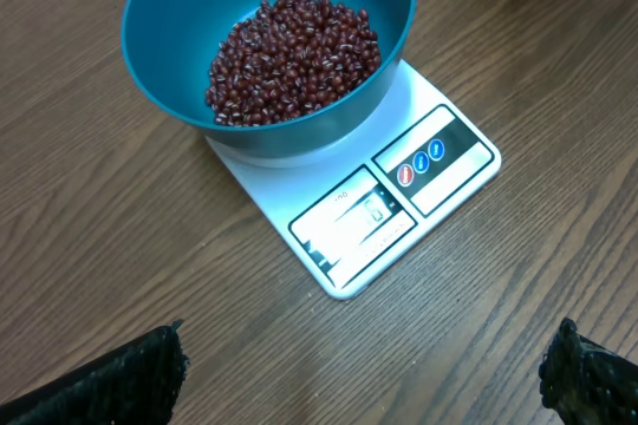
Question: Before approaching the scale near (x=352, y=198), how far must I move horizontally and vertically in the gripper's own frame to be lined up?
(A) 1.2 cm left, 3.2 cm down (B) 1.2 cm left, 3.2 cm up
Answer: A

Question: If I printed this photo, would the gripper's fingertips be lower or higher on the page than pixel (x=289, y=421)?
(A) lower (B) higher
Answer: B

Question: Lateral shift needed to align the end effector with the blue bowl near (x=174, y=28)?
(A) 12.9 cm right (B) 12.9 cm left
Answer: B

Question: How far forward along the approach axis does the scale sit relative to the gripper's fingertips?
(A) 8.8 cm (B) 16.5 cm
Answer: B

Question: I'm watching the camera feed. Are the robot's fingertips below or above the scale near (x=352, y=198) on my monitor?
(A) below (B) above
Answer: A

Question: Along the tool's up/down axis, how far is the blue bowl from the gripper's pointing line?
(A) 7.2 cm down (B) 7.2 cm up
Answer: B

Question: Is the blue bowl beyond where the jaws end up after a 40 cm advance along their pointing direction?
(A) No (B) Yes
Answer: A

